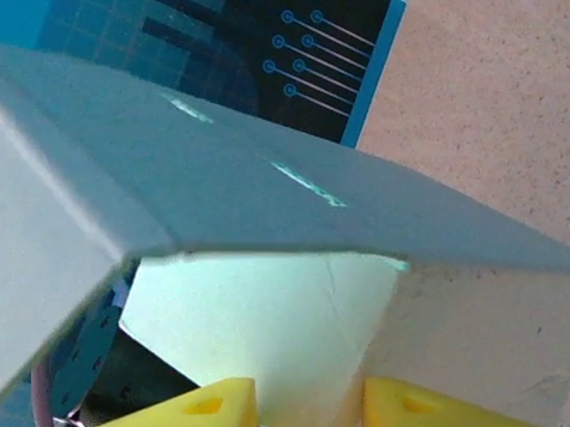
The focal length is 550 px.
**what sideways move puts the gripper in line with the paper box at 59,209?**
2.7 cm to the left.

